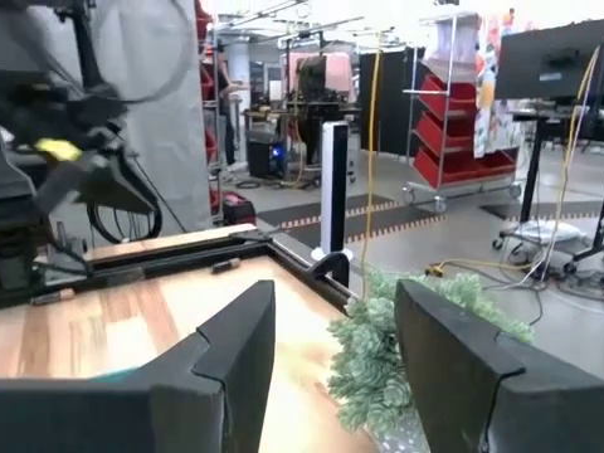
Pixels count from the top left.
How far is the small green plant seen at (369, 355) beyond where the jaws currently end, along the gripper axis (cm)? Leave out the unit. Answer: 13
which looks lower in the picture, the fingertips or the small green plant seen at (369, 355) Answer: the small green plant seen at (369, 355)
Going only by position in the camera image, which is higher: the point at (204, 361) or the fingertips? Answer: the fingertips
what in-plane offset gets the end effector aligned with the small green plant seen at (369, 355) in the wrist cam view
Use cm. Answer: 4 right; 12 down
